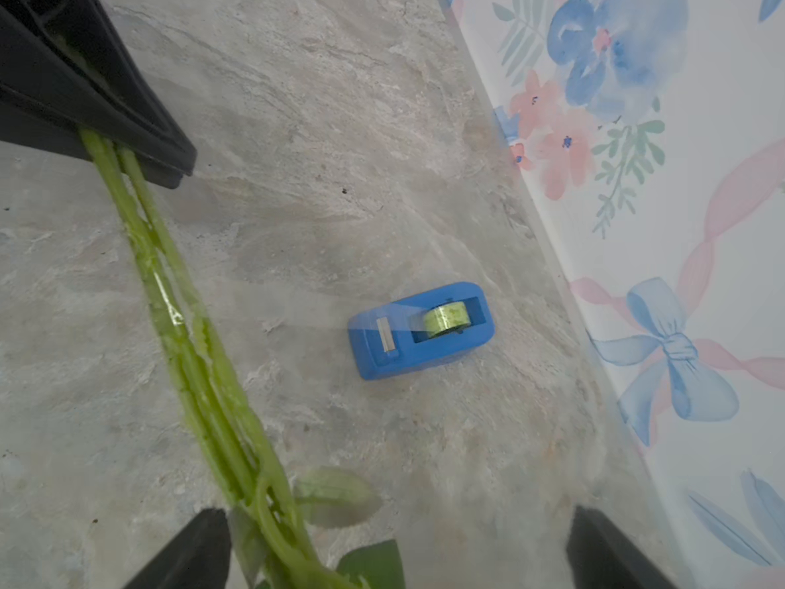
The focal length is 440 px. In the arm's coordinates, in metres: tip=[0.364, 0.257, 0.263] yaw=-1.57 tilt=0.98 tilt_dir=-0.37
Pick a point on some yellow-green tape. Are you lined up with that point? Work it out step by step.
Yellow-green tape: pixel (444, 319)
Where the gripper would land if lowered straight down: (229, 506)
Offset right in the image ≈ 0.136 m
Offset up in the image ≈ 0.128 m
Image right, in the arm's axes = (cos(yaw), sin(yaw)) = (cos(-1.57), sin(-1.57)) = (0.001, -1.000)
Image up, in the arm's axes = (-sin(yaw), cos(yaw)) = (1.000, 0.001)
Move = offset right × image right + offset up × image up = 0.136 × (0.001, -1.000) + 0.128 × (1.000, 0.001) = (0.128, -0.136) m
Goal = tip + move = (0.364, 0.257) + (0.128, -0.136) = (0.492, 0.121) m
Distance to move = √(0.128² + (-0.136)²) = 0.187 m
Lined up (within 0.02 m)? 0.187 ≥ 0.02, so no
